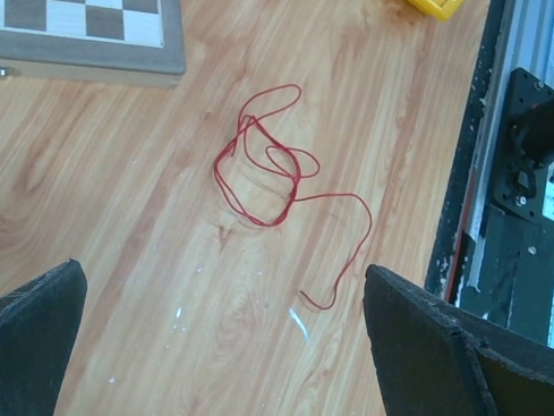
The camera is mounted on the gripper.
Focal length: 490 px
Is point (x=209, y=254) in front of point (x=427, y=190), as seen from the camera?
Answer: yes
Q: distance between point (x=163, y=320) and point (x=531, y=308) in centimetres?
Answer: 38.8 cm
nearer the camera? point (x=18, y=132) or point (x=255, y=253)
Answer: point (x=18, y=132)
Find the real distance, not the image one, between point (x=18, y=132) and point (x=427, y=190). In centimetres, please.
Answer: 39.6 cm
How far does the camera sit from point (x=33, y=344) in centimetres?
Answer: 10.3 cm
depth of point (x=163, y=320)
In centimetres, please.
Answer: 37.2 cm
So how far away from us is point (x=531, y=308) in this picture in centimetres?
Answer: 53.5 cm
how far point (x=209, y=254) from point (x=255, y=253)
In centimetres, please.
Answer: 4.2 cm
